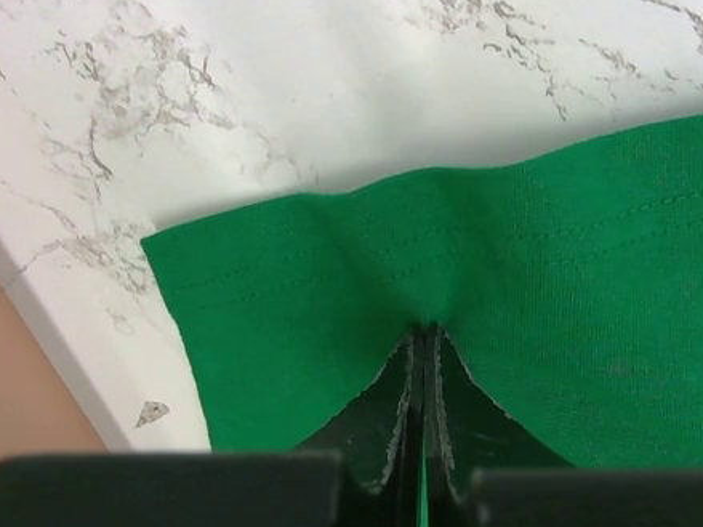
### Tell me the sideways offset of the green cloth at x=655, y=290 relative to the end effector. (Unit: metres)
0.051 meters right

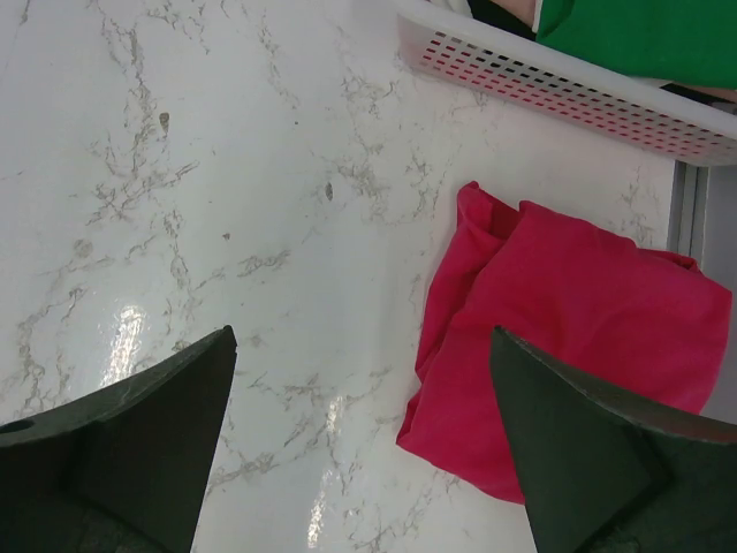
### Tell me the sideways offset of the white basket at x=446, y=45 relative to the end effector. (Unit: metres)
0.055 meters right

